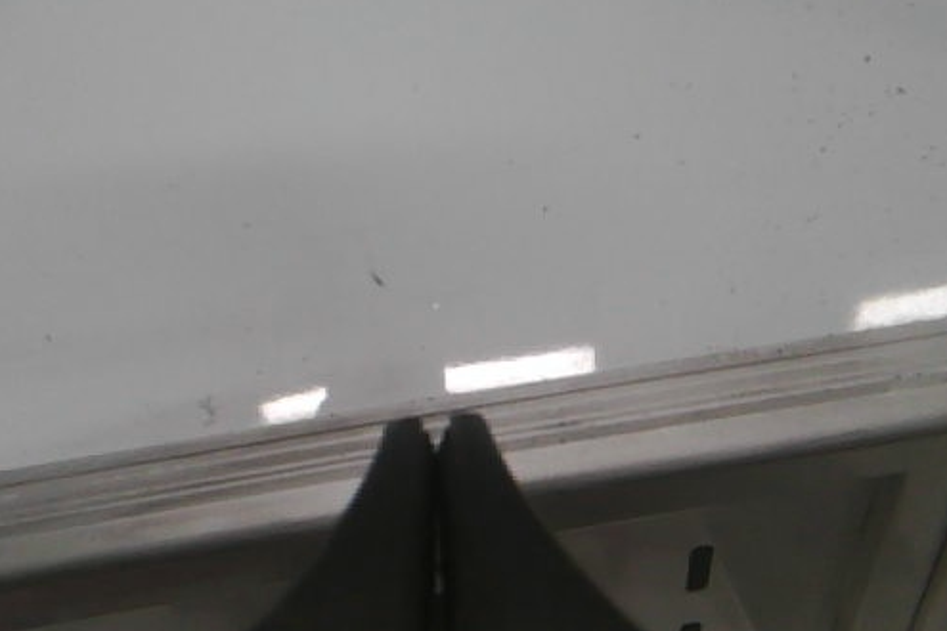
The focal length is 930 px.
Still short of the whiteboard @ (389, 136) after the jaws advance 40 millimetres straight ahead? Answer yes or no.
Yes.

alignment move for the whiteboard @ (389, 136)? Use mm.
Left: 8 millimetres, then up: 21 millimetres.

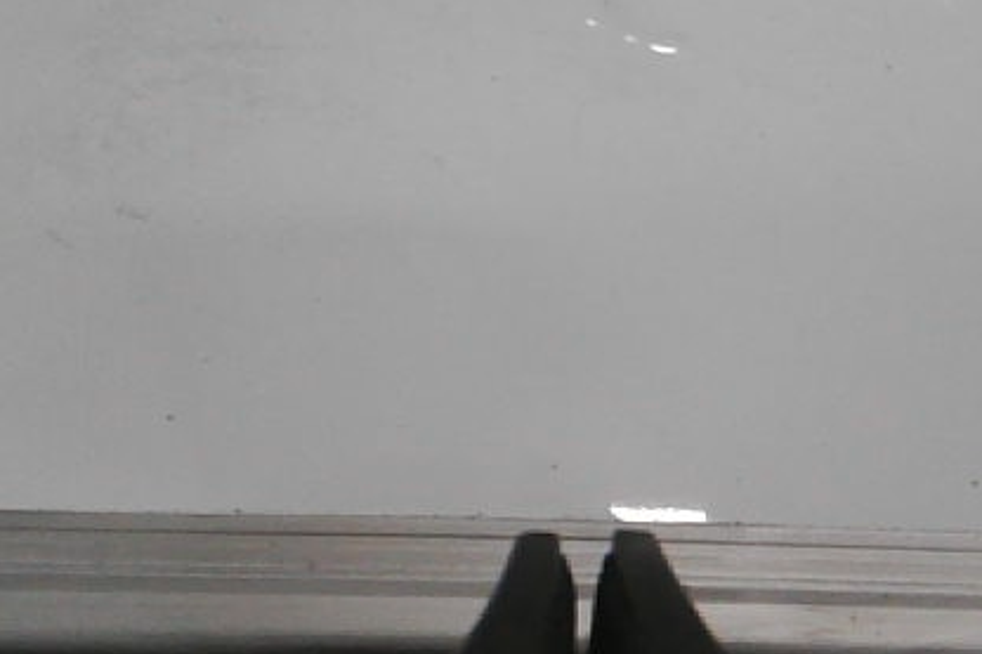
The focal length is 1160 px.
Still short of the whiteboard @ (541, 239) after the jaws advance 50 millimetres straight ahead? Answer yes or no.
Yes.

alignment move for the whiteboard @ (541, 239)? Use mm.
Left: 5 millimetres, then up: 16 millimetres.

